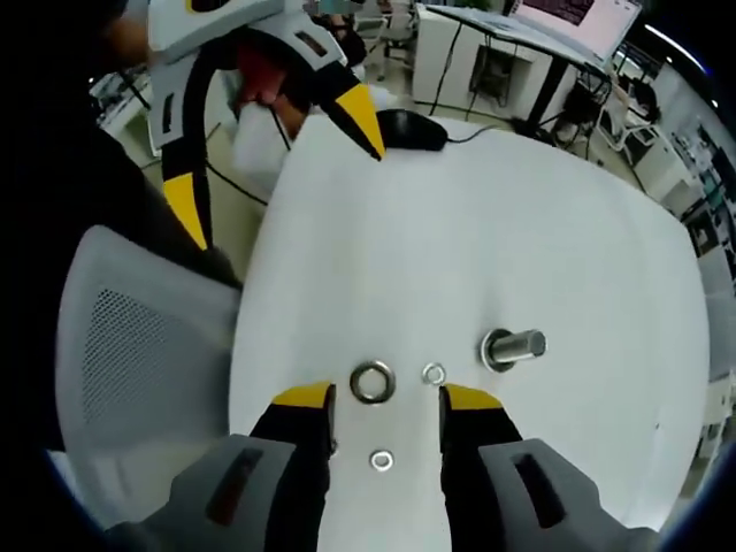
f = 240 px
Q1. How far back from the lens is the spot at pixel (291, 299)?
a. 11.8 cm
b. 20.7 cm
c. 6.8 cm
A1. b

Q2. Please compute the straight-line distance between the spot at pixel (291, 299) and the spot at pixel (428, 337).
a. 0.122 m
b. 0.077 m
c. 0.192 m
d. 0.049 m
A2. a

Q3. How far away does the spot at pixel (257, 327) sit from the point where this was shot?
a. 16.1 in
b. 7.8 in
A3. b

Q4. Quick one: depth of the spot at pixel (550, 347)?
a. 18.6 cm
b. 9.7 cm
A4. a

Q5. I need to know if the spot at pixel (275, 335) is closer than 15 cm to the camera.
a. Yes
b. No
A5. b

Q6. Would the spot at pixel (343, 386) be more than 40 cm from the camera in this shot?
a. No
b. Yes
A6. a

